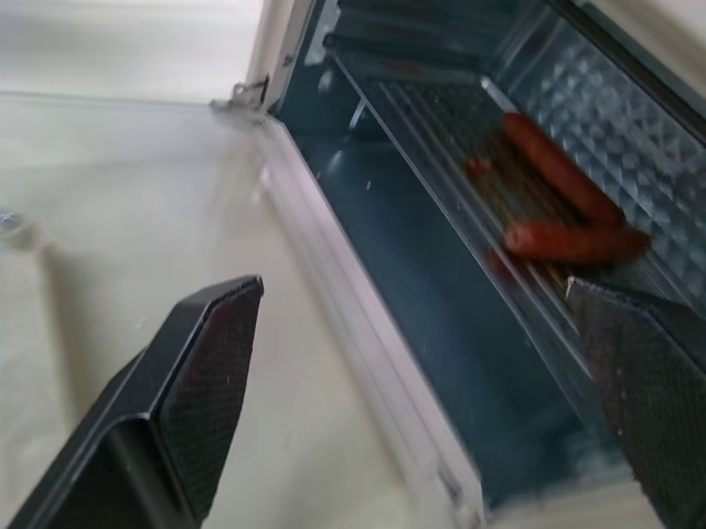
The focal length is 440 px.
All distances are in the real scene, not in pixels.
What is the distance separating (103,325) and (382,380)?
0.408ft

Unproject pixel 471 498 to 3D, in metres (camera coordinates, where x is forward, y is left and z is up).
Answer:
(0.164, -0.047, -0.089)

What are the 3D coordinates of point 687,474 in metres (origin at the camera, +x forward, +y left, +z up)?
(0.065, -0.051, -0.032)

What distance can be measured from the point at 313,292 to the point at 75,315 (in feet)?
0.36

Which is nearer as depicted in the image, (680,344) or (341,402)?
(680,344)

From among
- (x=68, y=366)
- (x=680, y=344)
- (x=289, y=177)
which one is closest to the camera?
(x=680, y=344)

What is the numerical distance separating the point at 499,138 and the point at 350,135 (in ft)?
0.35

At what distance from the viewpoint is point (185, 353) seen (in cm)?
6.5

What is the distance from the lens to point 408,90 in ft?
0.97

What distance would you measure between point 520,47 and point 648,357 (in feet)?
1.12

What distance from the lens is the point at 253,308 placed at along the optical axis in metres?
0.09

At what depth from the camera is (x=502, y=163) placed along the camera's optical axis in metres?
0.29

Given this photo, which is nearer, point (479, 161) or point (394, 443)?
point (394, 443)

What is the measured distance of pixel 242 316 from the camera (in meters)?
0.09

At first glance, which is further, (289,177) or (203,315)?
(289,177)

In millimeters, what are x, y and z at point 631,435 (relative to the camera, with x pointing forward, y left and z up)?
(76, -50, -30)

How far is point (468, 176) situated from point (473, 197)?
0.79 inches

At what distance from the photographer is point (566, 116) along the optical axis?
0.33 meters

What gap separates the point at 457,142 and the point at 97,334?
23.3 centimetres

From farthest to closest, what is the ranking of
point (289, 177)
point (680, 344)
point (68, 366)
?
point (289, 177)
point (68, 366)
point (680, 344)

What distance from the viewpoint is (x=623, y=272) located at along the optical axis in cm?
26.7

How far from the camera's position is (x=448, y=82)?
33.1 cm

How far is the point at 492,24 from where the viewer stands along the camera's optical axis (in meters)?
0.33
